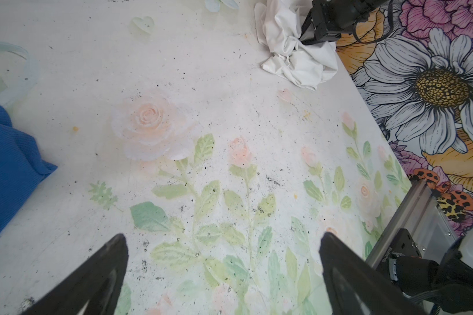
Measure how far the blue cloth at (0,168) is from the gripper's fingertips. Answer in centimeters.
~23.1cm.

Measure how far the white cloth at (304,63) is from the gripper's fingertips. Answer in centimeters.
~44.5cm.

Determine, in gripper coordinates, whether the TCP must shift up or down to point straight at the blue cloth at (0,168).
Down.

